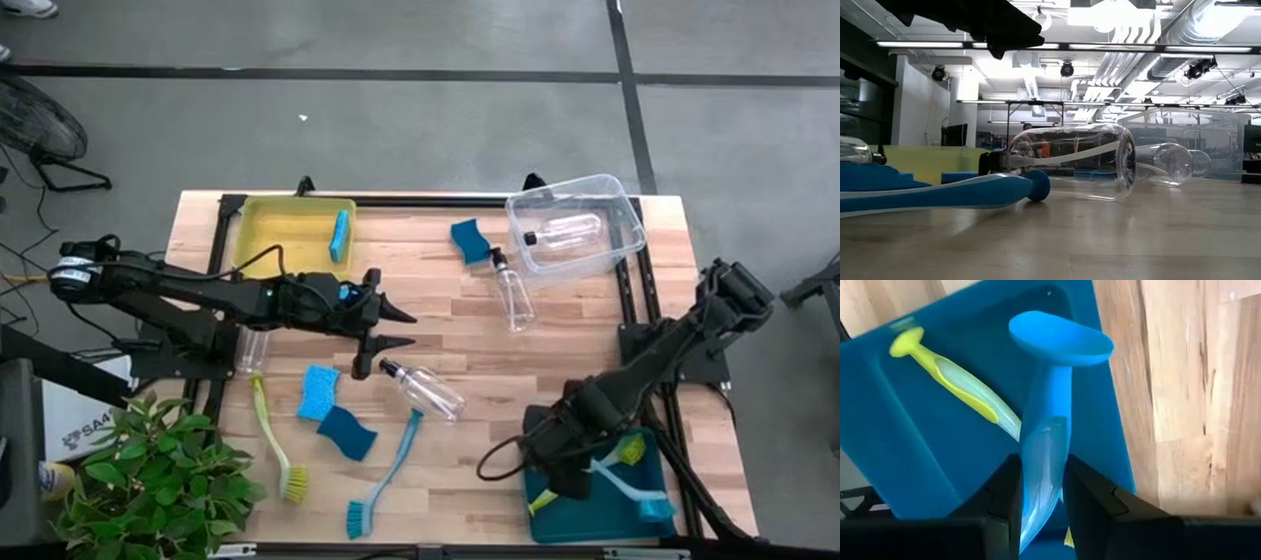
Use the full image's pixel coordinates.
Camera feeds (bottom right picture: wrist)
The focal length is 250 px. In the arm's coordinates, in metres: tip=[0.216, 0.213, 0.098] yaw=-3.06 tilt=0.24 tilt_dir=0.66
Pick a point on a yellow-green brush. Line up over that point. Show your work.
Yellow-green brush: pixel (958, 378)
Going straight down, the gripper lands at: (1045, 462)
Gap right in the image: about -0.077 m
Gap up in the image: about 0.006 m
Image right, in the arm's axes = (cos(yaw), sin(yaw)) = (cos(-3.06), sin(-3.06)) = (-0.997, -0.082)
Image up, in the arm's axes = (-sin(yaw), cos(yaw)) = (0.082, -0.997)
Move = gap right * image right + gap up * image up = -0.077 * (-0.997, -0.082) + 0.006 * (0.082, -0.997) = (0.077, 0.000) m
Target = tip + move = (0.216, 0.213) + (0.077, 0.000) = (0.293, 0.213) m
Length of the move = sqrt(0.077^2 + 0.000^2) = 0.077 m
Lined up to begin with (within 0.02 m)? 0.077 >= 0.02, so no
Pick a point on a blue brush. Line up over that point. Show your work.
Blue brush: pixel (1051, 404)
Going straight down, the gripper lands at: (1045, 462)
Gap right in the image: about 0.002 m
Gap up in the image: about 0.031 m
Image right, in the arm's axes = (cos(yaw), sin(yaw)) = (cos(-3.06), sin(-3.06)) = (-0.997, -0.082)
Image up, in the arm's axes = (-sin(yaw), cos(yaw)) = (0.082, -0.997)
Move = gap right * image right + gap up * image up = 0.002 * (-0.997, -0.082) + 0.031 * (0.082, -0.997) = (0.001, -0.031) m
Target = tip + move = (0.216, 0.213) + (0.001, -0.031) = (0.217, 0.182) m
Length of the move = sqrt(0.001^2 + (-0.031)^2) = 0.031 m
Lined up to begin with (within 0.02 m)? 0.031 >= 0.02, so no
